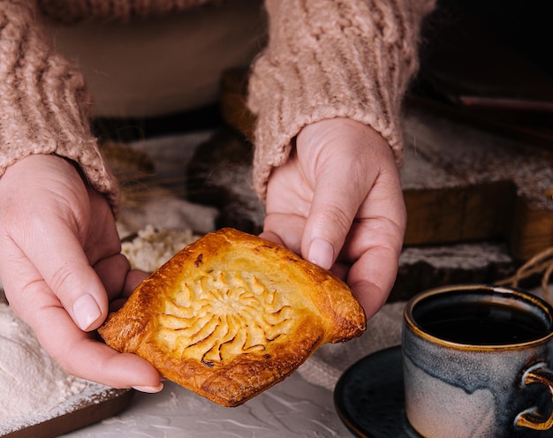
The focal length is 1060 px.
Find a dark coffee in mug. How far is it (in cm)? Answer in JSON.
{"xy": [482, 324], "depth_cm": 54.8}
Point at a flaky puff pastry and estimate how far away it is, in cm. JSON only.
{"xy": [234, 315], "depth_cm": 52.4}
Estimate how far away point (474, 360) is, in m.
0.513
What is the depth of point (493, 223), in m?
0.759
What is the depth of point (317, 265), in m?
0.548
